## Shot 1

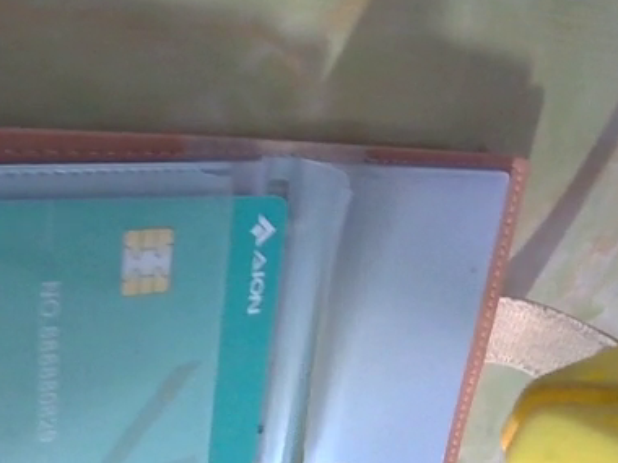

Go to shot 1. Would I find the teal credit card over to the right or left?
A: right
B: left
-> B: left
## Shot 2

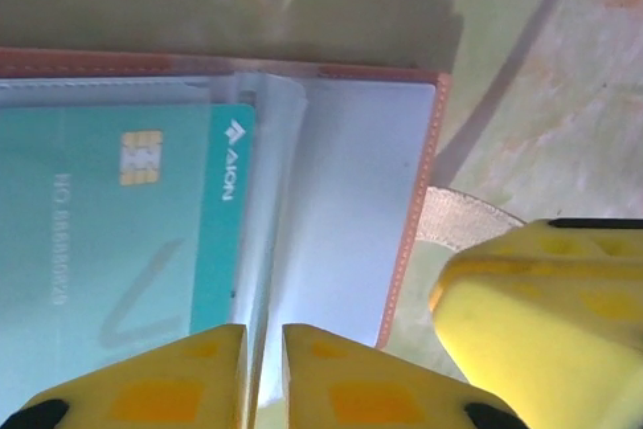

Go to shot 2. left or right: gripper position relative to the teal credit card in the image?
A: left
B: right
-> B: right
